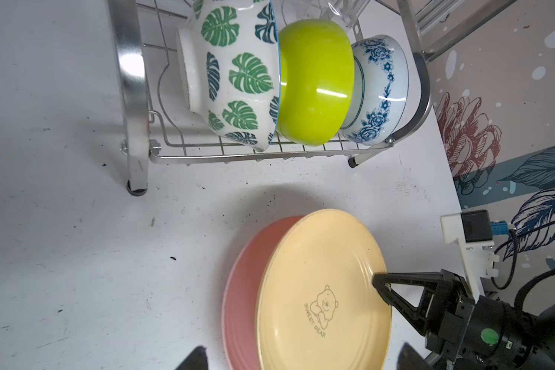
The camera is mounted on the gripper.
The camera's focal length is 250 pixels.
- When the green-leaf bowl at (235,68) is moved to the blue-patterned bowl at (378,87), does it go right or left in the photo?
- Right
- Along the horizontal axis of the image, is the blue-patterned bowl at (378,87) left or right of the pink plate at (244,304)?
- Right
- Should the gripper translate right or left in the image frame to increase separation from the lime green bowl at (313,83)?
- Left
- If the robot picked up the pink plate at (244,304) and set it down at the green-leaf bowl at (235,68), would the object move farther from the camera or closer to the camera?
- Closer
